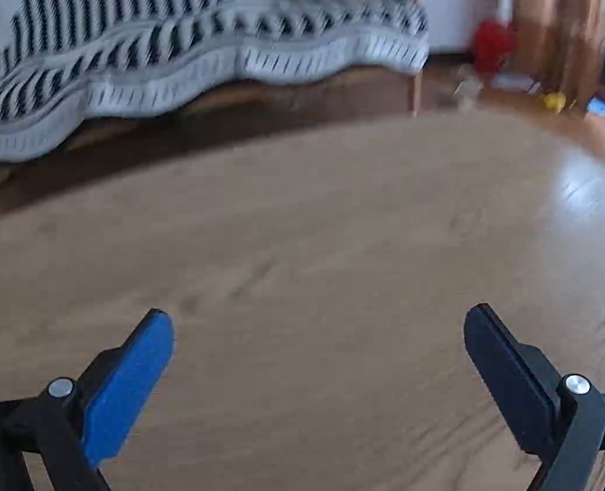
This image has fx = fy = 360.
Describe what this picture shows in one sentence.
Two gripper fingers are held open above a bare wooden tabletop, with a piece of furniture draped in a black-and-white patterned cover behind it and a few blurry items on the floor.
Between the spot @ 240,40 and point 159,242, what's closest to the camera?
point 159,242
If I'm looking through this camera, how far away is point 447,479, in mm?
150 millimeters
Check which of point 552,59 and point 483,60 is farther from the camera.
point 483,60
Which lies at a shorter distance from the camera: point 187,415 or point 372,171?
point 187,415
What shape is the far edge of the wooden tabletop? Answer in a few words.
Curved, like an arc
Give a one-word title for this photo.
Tabletop
